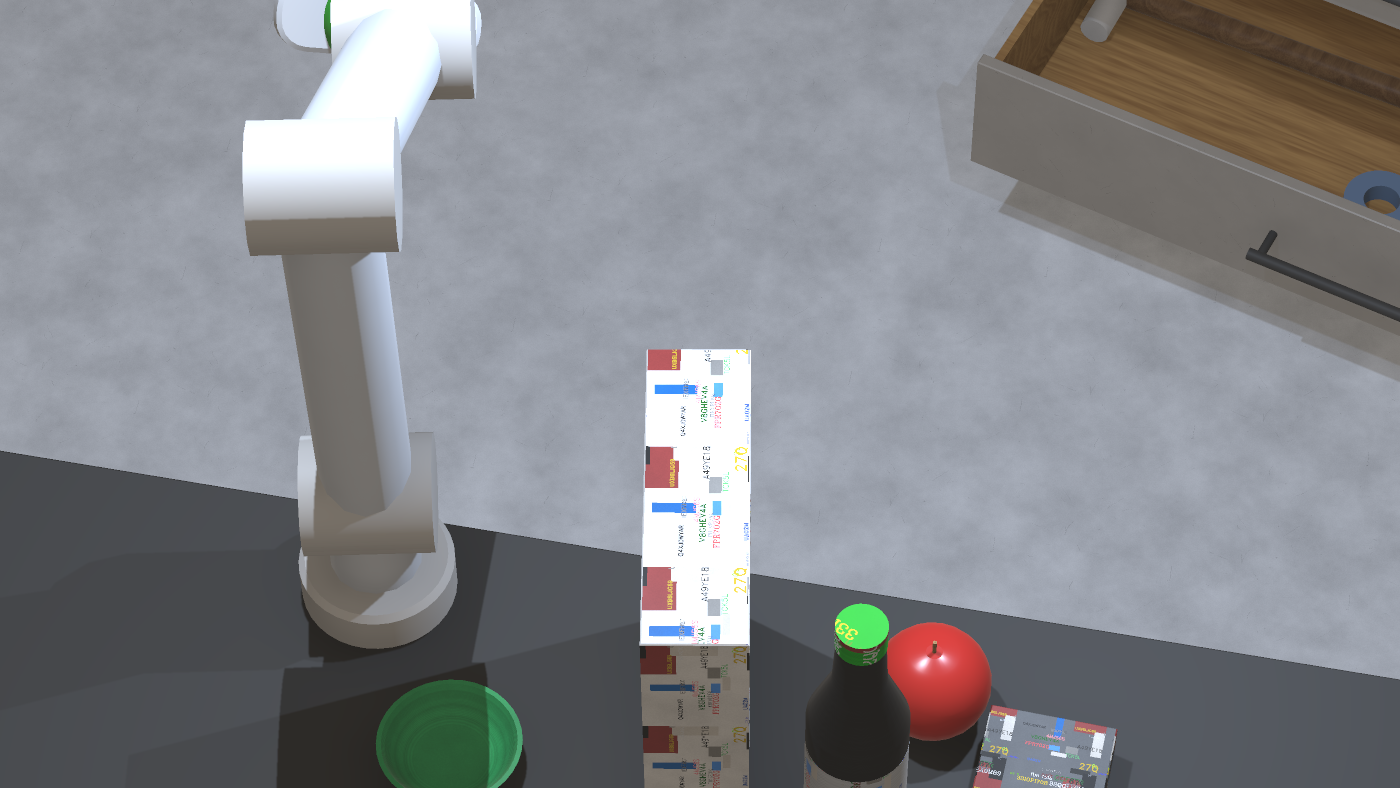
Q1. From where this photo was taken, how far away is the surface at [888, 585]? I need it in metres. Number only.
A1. 3.64

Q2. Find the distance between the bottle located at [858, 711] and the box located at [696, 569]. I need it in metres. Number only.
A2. 0.14

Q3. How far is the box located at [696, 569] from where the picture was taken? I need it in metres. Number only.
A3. 2.29

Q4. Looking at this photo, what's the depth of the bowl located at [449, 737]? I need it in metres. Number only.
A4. 2.54

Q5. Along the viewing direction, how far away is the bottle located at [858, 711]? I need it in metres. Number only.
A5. 2.36

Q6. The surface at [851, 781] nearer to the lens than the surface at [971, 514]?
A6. yes

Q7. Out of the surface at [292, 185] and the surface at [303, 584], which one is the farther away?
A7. surface at [303, 584]

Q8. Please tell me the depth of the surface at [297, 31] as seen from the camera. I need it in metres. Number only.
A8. 2.56

